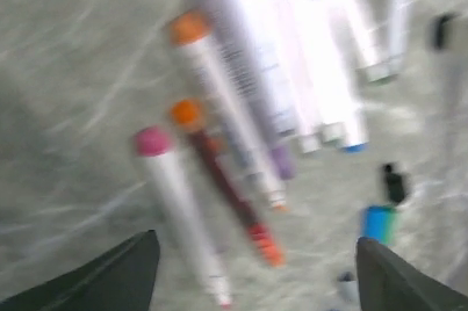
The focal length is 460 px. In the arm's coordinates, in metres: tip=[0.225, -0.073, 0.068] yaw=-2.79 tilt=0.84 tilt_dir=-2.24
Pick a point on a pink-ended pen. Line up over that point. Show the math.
Pink-ended pen: at (178, 211)
Spot straight below the gripper: (163, 185)
Error right in the picture ≈ 0.007 m
Error up in the picture ≈ -0.016 m
Picture right, in the arm's axes = (cos(yaw), sin(yaw)) = (cos(-2.79), sin(-2.79)) = (-0.939, -0.344)
Picture up, in the arm's axes = (-sin(yaw), cos(yaw)) = (0.344, -0.939)
Move = error right × picture right + error up × picture up = 0.007 × (-0.939, -0.344) + (-0.016) × (0.344, -0.939) = (-0.012, 0.013) m
Target = tip + move = (0.225, -0.073) + (-0.012, 0.013) = (0.213, -0.060) m
Length of the move = √((-0.012)² + 0.013²) = 0.018 m
Lined up already (within 0.02 m)? 0.018 < 0.02, so yes
